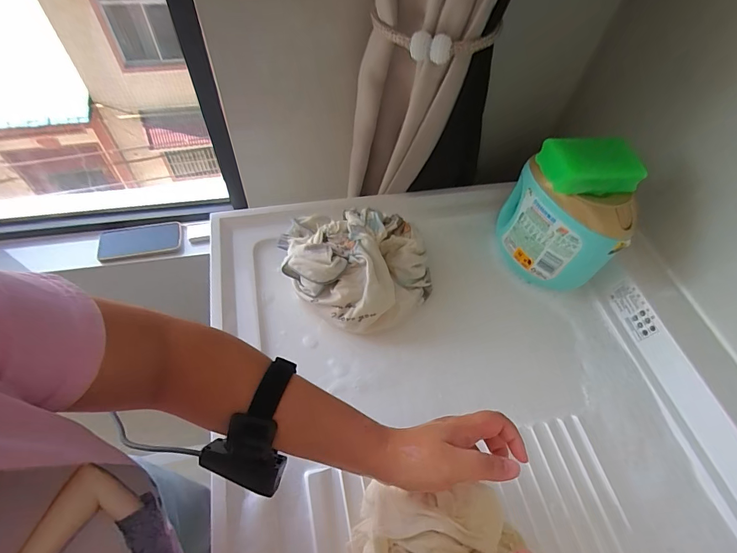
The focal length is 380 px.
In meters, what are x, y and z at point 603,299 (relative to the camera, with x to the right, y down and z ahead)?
(0.348, 0.036, 0.562)

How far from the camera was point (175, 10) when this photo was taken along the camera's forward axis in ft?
1.795

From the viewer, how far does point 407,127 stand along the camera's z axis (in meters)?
0.531

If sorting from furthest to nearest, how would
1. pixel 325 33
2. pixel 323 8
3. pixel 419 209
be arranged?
1. pixel 325 33
2. pixel 323 8
3. pixel 419 209

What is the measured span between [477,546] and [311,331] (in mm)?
305

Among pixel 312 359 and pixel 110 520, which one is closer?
pixel 110 520

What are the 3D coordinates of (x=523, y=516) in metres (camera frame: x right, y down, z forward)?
(0.167, 0.260, 0.395)

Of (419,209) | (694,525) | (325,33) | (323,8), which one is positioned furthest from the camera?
(325,33)

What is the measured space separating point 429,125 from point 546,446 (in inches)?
17.06

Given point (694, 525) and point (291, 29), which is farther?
point (291, 29)

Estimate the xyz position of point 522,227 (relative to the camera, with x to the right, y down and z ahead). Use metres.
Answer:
(0.218, -0.067, 0.542)

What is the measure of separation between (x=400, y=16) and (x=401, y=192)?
0.258 meters

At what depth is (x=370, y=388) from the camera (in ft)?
1.533

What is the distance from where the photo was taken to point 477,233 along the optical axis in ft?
2.120

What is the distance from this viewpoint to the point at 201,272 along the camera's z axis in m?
0.814

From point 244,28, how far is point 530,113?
65.5cm

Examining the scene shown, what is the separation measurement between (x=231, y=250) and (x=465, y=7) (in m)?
0.448

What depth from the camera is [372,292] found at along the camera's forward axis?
0.460 meters

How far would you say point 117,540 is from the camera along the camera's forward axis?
0.190m

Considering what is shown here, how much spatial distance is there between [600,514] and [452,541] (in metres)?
0.225

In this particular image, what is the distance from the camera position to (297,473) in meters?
0.401

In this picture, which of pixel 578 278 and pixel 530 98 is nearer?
pixel 578 278

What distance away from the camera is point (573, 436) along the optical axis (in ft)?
1.501
